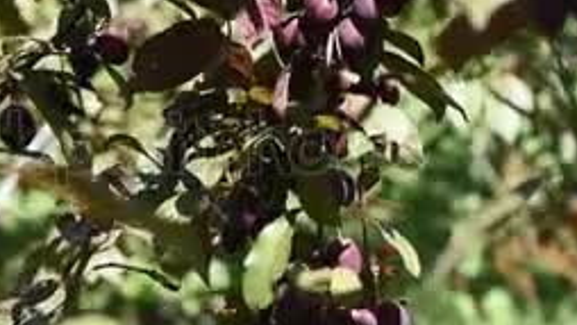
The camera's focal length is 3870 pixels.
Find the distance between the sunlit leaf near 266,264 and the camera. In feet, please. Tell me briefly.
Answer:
Looks like 6.3 ft.
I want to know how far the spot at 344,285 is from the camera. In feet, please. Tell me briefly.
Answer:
About 6.3 ft from the camera.
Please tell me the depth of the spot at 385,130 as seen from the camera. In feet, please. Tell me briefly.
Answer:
The camera is 6.5 ft from the spot at 385,130.
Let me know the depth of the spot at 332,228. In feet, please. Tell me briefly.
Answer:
I'd say 6.6 ft.
